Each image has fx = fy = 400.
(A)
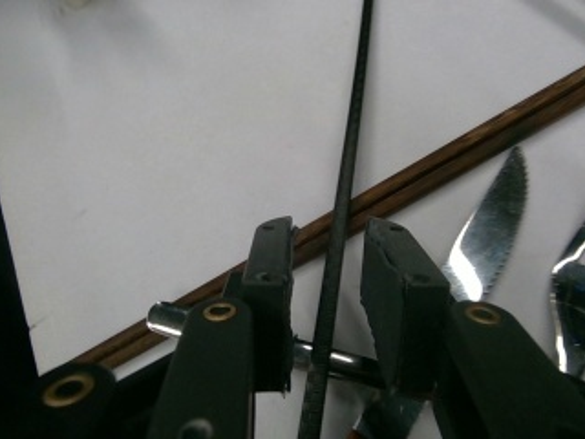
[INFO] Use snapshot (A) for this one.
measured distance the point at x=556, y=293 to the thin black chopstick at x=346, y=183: 7 cm
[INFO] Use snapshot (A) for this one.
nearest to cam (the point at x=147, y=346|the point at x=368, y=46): the point at x=147, y=346
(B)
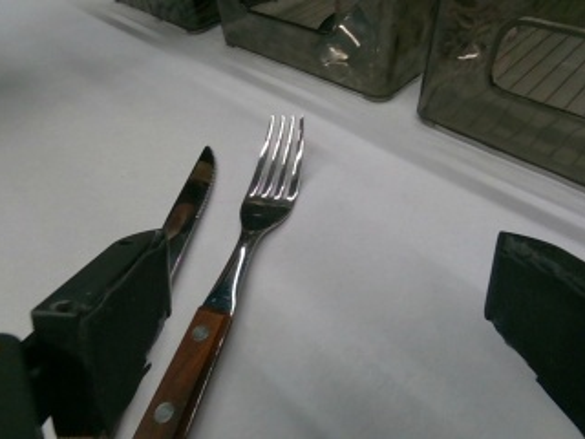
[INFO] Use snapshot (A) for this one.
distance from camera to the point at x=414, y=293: 7 cm
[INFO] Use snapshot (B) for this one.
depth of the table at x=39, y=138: 24 cm
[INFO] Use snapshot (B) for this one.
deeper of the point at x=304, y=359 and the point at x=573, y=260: the point at x=304, y=359
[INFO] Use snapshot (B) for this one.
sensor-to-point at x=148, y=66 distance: 29 cm
